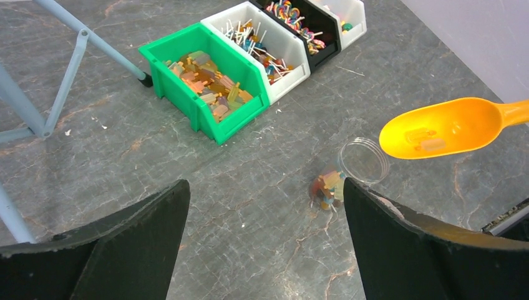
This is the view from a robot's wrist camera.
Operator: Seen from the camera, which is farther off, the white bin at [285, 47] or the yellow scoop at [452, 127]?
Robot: The white bin, it's more distant.
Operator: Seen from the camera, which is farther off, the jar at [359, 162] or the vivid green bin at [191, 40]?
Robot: The vivid green bin, it's more distant.
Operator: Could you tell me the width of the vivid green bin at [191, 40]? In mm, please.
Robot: 128 mm or so.
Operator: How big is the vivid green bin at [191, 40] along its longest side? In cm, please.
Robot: Best guess, 18.5 cm.
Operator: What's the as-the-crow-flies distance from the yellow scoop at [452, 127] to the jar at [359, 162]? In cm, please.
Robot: Around 11.3 cm.
